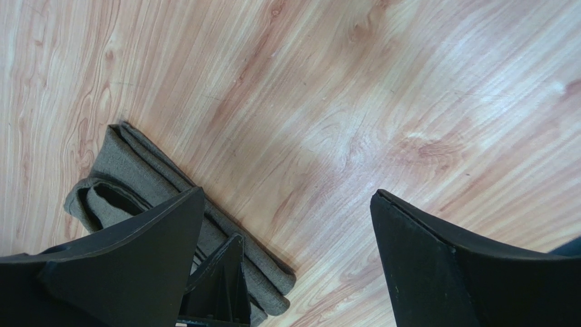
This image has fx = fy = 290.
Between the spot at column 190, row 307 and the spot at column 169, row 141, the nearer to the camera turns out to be the spot at column 190, row 307.
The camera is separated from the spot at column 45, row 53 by 280 mm.
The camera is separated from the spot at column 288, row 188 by 256 mm.
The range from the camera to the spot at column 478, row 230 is 218 mm.
